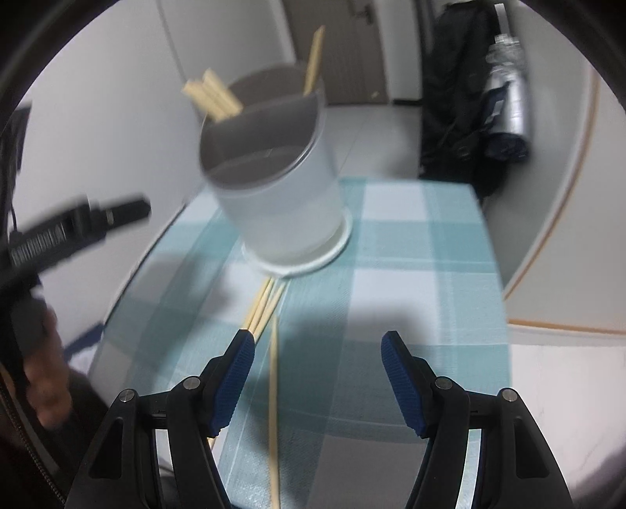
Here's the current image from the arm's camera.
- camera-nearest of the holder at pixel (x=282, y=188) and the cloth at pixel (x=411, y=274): the holder
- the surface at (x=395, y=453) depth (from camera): 0.119 m
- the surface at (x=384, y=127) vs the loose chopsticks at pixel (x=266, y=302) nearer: the loose chopsticks at pixel (x=266, y=302)
